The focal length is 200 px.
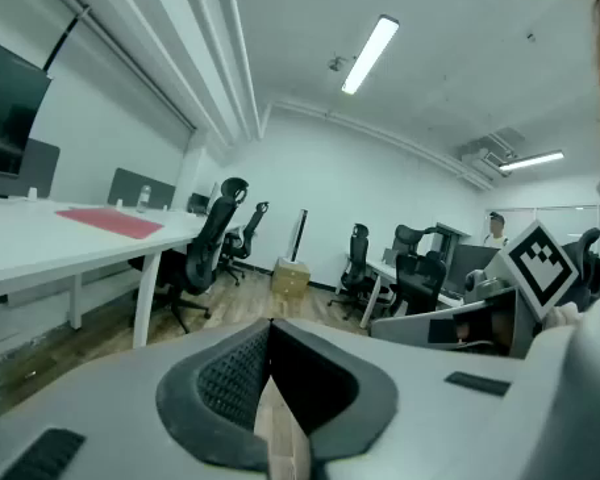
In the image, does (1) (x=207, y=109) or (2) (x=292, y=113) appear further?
(2) (x=292, y=113)

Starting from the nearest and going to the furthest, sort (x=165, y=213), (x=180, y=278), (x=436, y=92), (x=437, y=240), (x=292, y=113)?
1. (x=180, y=278)
2. (x=165, y=213)
3. (x=436, y=92)
4. (x=292, y=113)
5. (x=437, y=240)

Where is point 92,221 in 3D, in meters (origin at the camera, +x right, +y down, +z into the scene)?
(-0.803, -0.054, 0.528)

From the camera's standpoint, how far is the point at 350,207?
3414 millimetres

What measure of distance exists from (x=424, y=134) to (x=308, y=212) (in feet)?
9.261

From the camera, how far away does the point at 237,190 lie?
130.3cm

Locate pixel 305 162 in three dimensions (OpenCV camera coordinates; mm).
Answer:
(122, -1319, 3239)

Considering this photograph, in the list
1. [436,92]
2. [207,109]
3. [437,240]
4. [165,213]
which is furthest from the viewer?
[437,240]

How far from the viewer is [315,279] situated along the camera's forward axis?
134.72 inches

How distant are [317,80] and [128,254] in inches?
132.47

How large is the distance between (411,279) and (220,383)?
81.10 inches

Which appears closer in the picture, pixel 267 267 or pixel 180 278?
pixel 180 278

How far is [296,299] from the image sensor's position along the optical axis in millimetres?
2718

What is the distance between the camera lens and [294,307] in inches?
95.23

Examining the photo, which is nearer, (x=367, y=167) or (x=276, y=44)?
(x=276, y=44)

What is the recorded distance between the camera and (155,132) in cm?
137.8

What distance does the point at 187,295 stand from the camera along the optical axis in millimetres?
1767

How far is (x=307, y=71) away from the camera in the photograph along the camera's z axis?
2380mm

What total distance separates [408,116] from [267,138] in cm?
251.9

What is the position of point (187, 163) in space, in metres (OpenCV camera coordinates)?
(-1.348, -0.920, 2.047)

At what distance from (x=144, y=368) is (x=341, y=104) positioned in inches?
156.01

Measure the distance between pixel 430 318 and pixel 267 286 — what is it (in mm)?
2819

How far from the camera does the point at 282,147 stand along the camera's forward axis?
316.4cm
